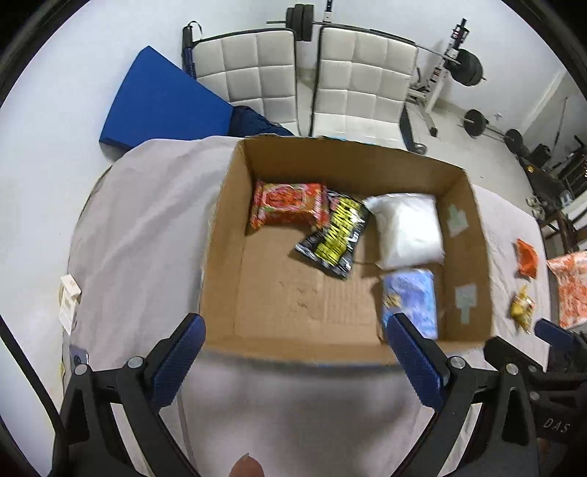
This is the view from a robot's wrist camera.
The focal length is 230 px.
> What depth does the camera see the spot at pixel (115, 334) at (centimetres)? Roughly is fine. Say it as you would aloud.
twenty-five centimetres
> Is the gap between the camera and the blue mat smaller than 20 centimetres? If it isn't there, say missing.
no
> What's the distance from my viewpoint to the white soft bag (centimetres)? Roughly is fine. Say it as you would aloud. If it isn't there, say missing.
twenty-seven centimetres
> Tell me the distance from the camera to the light-blue packet. Answer in centimetres. Roughly is fine. Say it as you would aloud. If it isn't there, say missing.
twenty-six centimetres
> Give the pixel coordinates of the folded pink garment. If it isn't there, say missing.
missing
